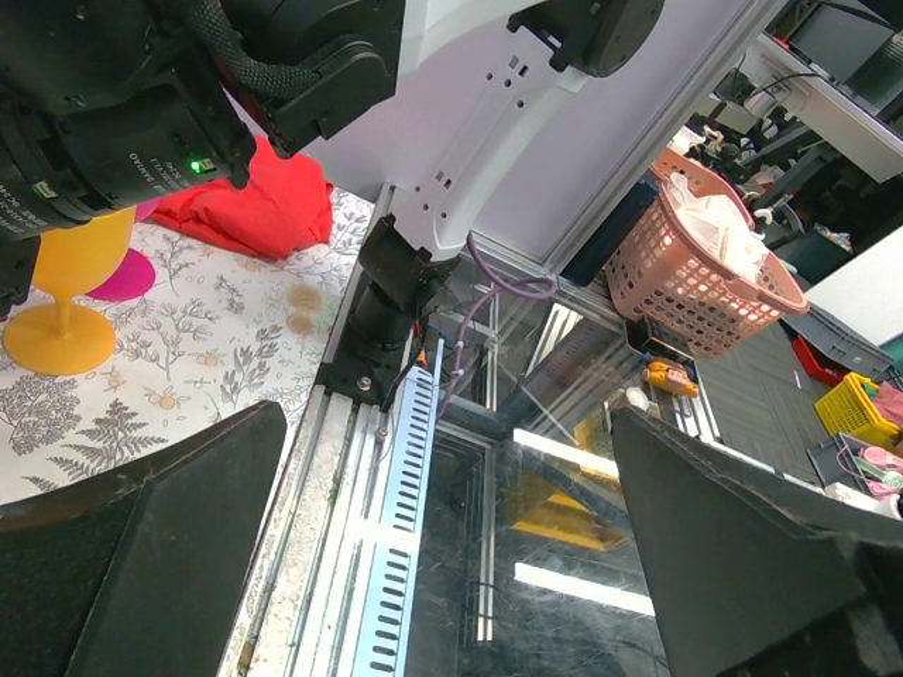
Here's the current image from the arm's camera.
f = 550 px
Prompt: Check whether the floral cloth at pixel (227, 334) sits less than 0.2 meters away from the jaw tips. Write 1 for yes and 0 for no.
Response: 0

